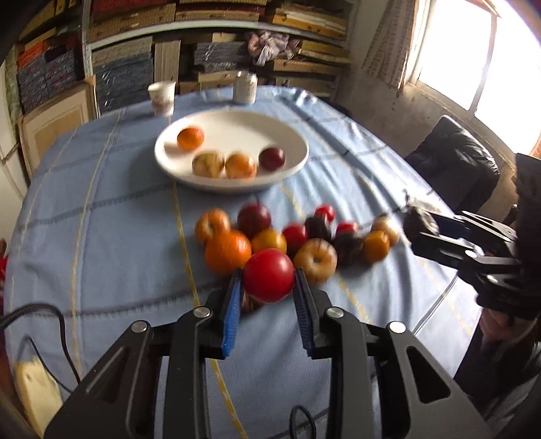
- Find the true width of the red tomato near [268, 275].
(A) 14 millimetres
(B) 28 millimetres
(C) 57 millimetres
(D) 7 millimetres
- (B)
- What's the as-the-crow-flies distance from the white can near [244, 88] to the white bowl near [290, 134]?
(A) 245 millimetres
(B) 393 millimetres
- (A)
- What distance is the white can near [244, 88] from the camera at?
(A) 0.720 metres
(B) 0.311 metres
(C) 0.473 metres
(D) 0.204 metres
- (C)
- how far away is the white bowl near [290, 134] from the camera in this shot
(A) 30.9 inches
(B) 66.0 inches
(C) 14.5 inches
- (C)
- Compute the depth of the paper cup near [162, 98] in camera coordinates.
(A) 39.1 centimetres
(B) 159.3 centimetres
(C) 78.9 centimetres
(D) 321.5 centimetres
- (A)
